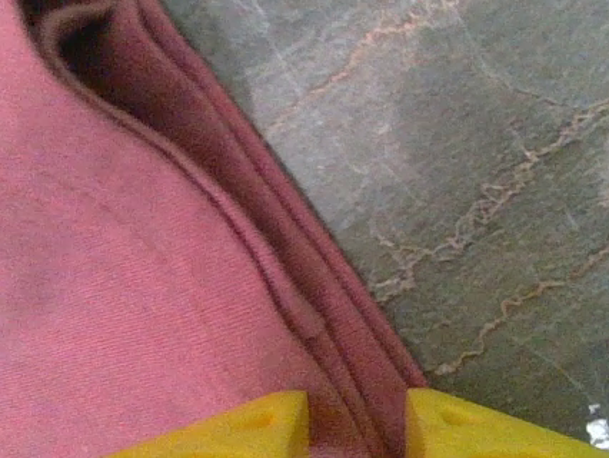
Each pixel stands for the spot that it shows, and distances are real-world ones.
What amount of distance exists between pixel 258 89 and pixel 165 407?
0.062 meters

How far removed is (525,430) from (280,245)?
4.5cm

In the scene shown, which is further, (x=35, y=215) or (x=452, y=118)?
(x=35, y=215)

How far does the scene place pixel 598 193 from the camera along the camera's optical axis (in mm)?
77

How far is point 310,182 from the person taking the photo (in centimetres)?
9.2

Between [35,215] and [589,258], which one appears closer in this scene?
[589,258]

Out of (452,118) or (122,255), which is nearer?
(452,118)

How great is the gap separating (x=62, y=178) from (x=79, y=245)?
0.51 inches

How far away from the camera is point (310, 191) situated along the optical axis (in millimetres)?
92

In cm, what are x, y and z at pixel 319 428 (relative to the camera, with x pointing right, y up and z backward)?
(0.3, -3.4, -9.6)

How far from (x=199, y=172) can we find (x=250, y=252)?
0.015 meters

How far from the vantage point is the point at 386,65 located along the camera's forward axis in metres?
0.082

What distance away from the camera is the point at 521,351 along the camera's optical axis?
0.088 meters

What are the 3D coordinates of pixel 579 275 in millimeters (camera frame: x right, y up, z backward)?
(41, -7, -81)

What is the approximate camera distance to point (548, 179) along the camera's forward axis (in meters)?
0.079

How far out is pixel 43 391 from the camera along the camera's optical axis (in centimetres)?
11.8

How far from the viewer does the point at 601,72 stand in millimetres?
73

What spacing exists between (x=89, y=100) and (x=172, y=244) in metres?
0.026

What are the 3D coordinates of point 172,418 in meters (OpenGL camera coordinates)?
(-0.025, -0.036, -0.109)

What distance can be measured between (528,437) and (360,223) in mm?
39

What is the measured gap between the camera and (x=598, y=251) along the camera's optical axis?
7.9cm
